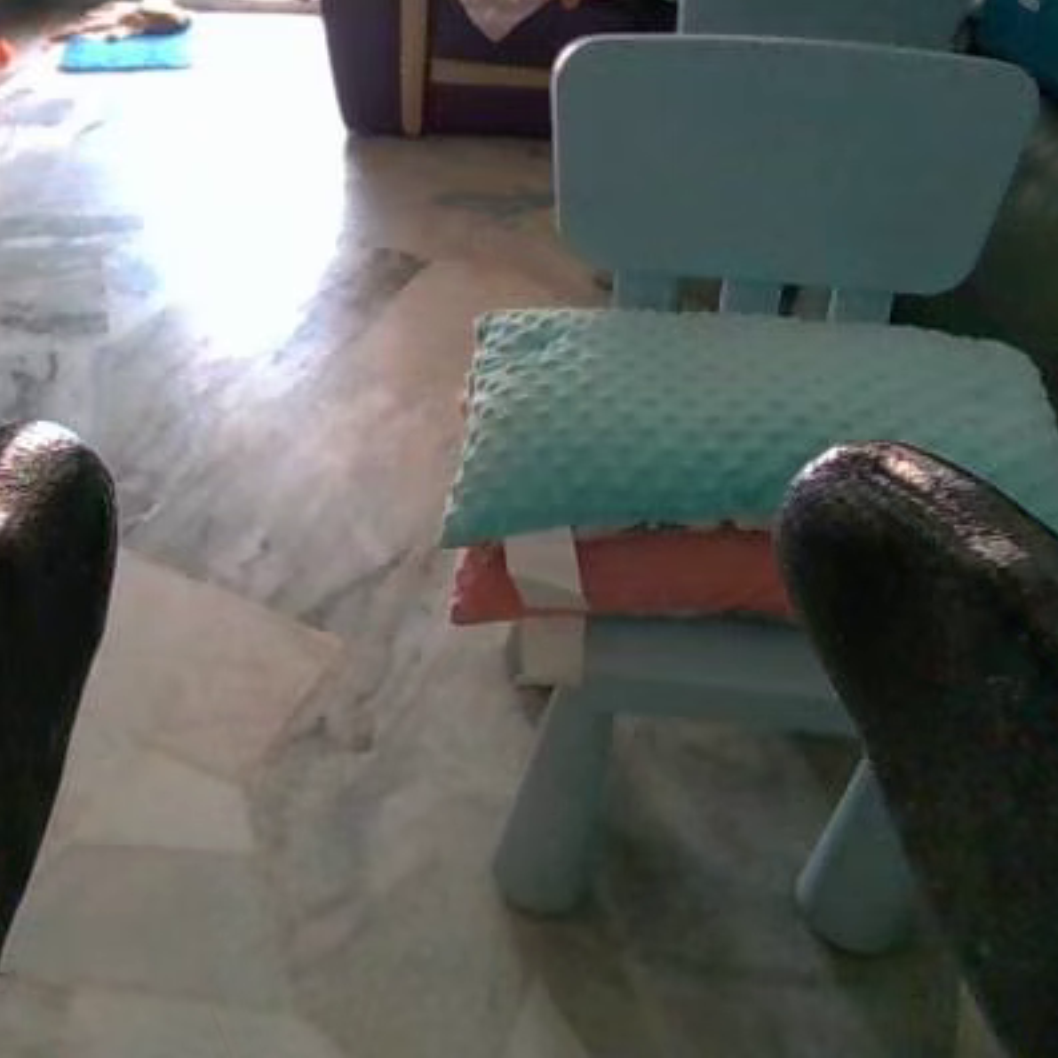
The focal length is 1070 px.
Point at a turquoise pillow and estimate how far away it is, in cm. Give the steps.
Position in the image: (611, 419)
Edge pixels: (471, 428), (1055, 420)
Size in the image = sqrt((1055 - 471)^2 + (428 - 420)^2) = 584 px
True size: about 41.2 cm
Depth = focal length * true size / size in the image = 1070 * 41.2 / 584 = 75.5 cm
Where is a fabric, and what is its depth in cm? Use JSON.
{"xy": [640, 571], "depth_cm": 75.4}
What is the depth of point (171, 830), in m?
0.977
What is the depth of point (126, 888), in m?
0.931
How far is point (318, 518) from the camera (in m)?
1.339
